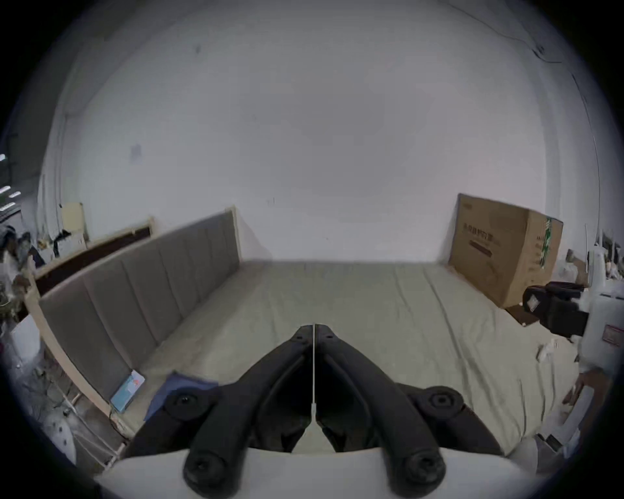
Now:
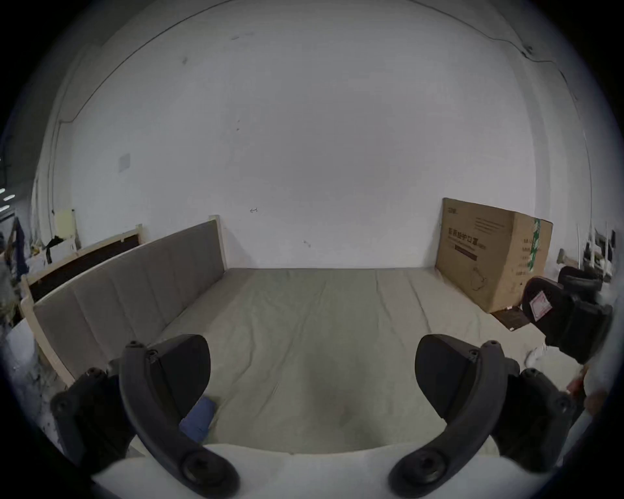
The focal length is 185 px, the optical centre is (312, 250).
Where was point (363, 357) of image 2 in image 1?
[387, 350]
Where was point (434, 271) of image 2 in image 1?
[448, 266]
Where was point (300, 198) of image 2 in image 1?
[318, 191]
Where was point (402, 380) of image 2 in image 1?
[425, 372]
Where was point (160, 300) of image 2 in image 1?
[175, 292]
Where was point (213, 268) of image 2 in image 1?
[229, 260]
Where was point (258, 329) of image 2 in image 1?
[279, 322]
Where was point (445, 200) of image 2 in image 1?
[460, 195]
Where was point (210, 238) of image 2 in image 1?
[226, 229]
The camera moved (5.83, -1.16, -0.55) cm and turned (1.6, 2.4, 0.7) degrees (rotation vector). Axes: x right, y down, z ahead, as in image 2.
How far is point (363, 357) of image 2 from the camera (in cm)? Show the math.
In image 1: (387, 350)
Lens distortion: too large to triangulate
Estimated depth: about 50.6 cm
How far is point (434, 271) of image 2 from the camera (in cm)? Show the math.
In image 1: (448, 266)
Lens distortion: too large to triangulate
Estimated depth: about 107.0 cm
